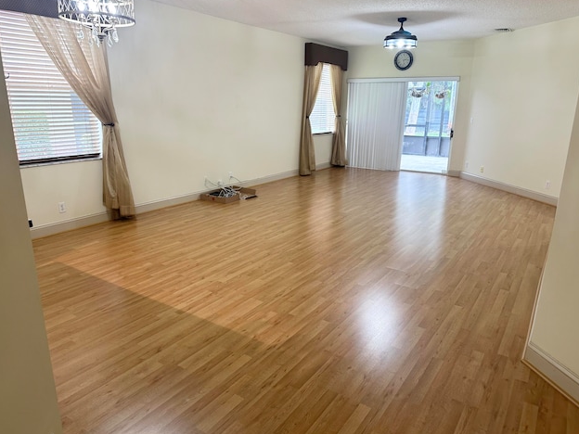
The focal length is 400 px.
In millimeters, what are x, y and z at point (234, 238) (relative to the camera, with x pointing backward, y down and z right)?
(-4595, 249, -631)

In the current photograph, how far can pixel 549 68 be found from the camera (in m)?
6.11

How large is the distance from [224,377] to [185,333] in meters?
0.55

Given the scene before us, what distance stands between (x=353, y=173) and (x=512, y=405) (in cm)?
715

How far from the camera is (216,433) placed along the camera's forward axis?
6.17 ft

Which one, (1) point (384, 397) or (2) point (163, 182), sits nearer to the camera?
(1) point (384, 397)

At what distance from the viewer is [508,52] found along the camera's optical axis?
22.8ft

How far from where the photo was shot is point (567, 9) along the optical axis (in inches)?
204

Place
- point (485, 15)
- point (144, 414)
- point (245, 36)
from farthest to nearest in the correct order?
1. point (245, 36)
2. point (485, 15)
3. point (144, 414)

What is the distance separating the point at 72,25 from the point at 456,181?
22.9ft

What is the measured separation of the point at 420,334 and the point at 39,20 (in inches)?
179

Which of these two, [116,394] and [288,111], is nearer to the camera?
[116,394]

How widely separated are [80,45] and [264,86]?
11.5 ft

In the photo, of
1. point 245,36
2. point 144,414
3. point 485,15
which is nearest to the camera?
point 144,414

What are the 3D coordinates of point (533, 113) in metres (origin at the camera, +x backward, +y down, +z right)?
(-6.49, -1.68, 3.96)

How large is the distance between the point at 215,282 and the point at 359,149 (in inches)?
276

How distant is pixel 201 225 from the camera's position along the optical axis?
16.6 ft

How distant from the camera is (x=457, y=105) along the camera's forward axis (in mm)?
8236

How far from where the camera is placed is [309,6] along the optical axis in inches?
207

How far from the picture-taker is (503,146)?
717 cm

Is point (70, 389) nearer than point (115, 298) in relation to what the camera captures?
Yes

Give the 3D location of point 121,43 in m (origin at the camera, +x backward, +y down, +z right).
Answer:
(-4.86, -2.10, -2.03)

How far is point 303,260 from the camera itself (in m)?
3.99
